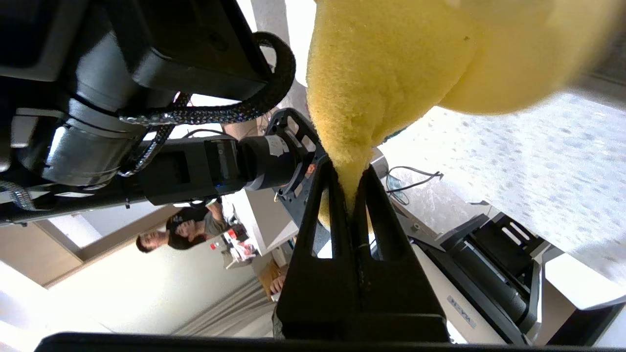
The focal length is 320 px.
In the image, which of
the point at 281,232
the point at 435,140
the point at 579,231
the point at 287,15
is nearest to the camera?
the point at 579,231

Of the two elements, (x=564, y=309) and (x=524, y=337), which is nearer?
(x=524, y=337)

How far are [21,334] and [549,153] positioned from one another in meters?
4.191

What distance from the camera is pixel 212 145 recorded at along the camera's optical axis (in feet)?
1.362

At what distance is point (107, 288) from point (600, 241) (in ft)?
14.503

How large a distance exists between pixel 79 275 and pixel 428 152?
13.558ft

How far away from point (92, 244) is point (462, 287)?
13.796 feet

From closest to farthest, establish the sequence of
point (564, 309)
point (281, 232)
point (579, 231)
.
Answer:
point (579, 231)
point (564, 309)
point (281, 232)

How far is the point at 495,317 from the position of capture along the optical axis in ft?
1.241

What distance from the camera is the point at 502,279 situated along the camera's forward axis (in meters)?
0.495

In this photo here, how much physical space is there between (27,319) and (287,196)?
3.847 meters

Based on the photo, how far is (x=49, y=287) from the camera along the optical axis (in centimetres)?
318.5

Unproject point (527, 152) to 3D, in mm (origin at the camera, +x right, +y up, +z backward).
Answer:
(126, 16, -185)

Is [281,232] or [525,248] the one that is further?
[281,232]

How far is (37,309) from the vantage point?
122.38 inches

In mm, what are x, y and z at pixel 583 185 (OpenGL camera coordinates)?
(144, -3, -167)

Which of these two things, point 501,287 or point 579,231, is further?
point 501,287

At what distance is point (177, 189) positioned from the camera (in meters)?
0.375

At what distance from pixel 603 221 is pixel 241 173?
0.389 m

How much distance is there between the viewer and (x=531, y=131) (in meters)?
0.177

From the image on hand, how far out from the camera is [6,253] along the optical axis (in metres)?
2.821

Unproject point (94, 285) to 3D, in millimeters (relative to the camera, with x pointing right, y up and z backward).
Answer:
(-2453, -1172, -3463)

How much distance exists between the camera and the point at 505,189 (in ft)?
0.690
